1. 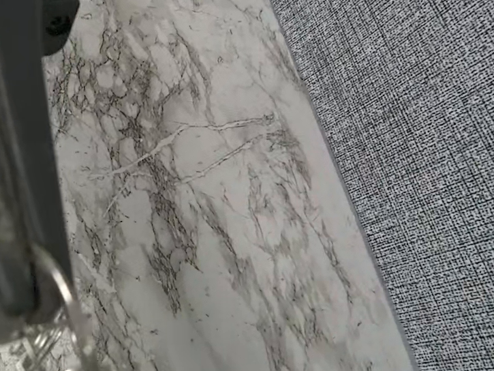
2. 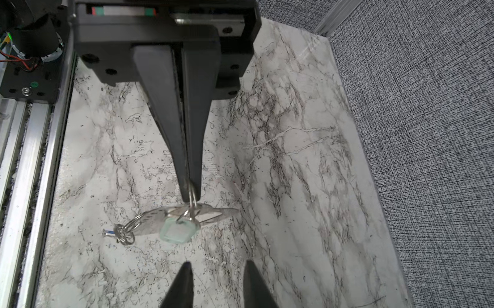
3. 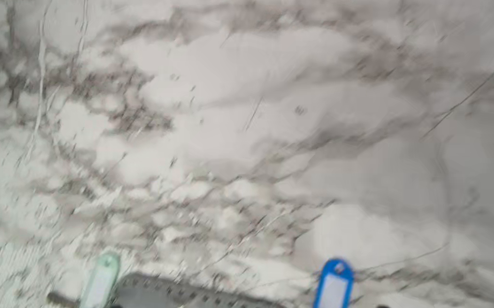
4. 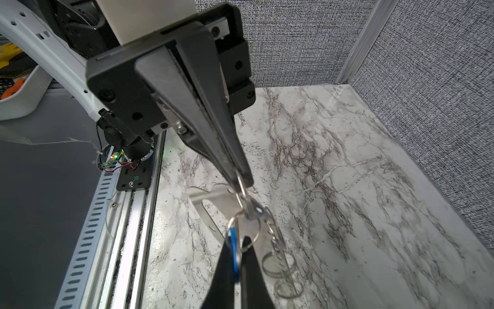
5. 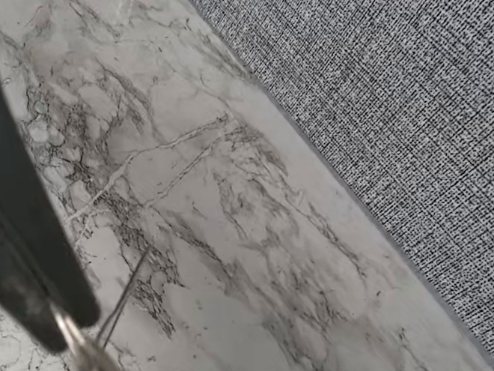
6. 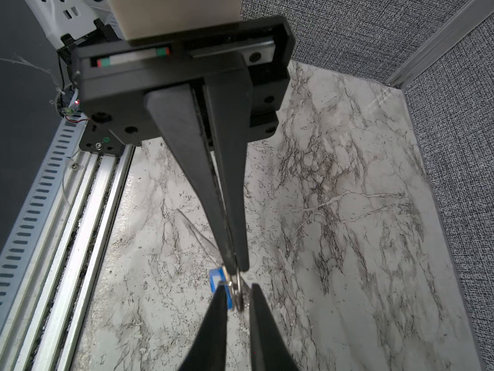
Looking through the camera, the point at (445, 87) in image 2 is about 53.0 centimetres away.
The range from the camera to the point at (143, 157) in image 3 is 28.8 centimetres.
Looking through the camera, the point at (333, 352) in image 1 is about 56.9 centimetres away.
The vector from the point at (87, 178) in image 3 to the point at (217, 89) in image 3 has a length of 14.0 centimetres.
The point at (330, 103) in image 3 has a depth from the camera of 26.0 centimetres.
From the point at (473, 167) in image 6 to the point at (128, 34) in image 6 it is 71.2 centimetres.
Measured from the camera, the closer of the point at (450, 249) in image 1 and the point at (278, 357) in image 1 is the point at (278, 357) in image 1.
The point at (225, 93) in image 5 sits 71.6 centimetres from the camera.
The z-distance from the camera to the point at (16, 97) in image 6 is 36.5 centimetres.
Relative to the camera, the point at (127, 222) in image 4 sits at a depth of 36.7 centimetres.
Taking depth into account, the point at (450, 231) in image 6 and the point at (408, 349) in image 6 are 29.2 centimetres apart.
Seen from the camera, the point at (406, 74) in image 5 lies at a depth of 67.3 centimetres.
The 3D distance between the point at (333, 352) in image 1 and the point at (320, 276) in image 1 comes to 8.2 centimetres.
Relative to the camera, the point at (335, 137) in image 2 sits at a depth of 59.7 centimetres.
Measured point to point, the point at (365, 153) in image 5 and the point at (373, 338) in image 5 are 24.1 centimetres apart.
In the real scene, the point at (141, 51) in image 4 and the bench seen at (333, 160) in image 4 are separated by 50.9 centimetres, point to point.
